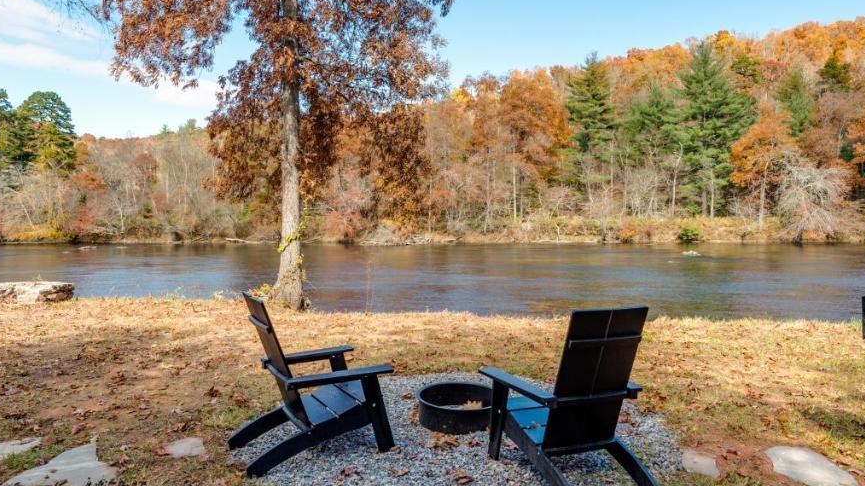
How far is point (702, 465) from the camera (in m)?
3.607
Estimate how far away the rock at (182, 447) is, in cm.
378.3
